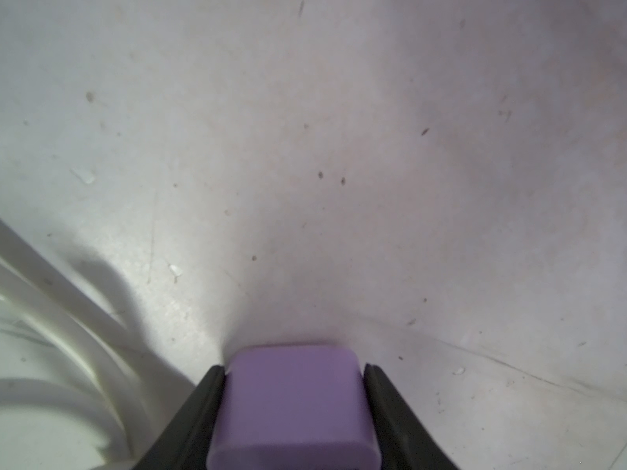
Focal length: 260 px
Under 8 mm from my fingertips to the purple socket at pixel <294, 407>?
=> No.
